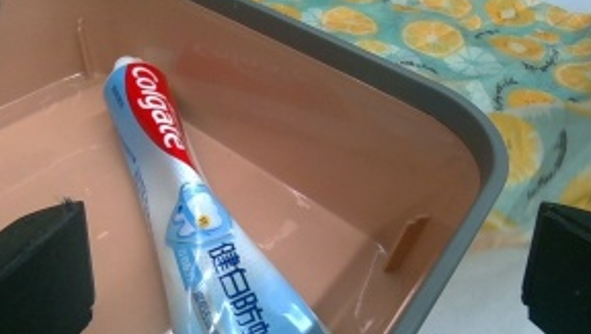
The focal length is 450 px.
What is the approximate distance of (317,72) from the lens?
0.195 m

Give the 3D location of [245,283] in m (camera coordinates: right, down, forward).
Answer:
(-0.019, 0.044, 0.166)

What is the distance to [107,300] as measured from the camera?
18.6 centimetres

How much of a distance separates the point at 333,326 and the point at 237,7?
0.149 meters

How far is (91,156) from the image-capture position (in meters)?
0.242

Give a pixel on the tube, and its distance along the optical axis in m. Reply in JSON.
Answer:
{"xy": [206, 257], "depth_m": 0.170}

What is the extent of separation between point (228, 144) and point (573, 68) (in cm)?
28.4

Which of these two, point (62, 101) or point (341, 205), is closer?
point (341, 205)

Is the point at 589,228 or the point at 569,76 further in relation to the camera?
the point at 569,76

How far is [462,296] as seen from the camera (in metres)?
0.209

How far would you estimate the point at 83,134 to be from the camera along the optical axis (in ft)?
0.828

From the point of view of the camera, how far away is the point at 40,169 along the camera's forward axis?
231 millimetres

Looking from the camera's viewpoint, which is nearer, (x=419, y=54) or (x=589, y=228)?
(x=589, y=228)

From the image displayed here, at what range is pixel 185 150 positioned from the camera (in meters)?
0.199

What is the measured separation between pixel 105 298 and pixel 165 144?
0.238 feet

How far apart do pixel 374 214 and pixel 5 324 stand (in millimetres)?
172

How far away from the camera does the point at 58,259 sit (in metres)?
0.072

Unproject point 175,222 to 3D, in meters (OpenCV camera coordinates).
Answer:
(-0.050, 0.023, 0.180)
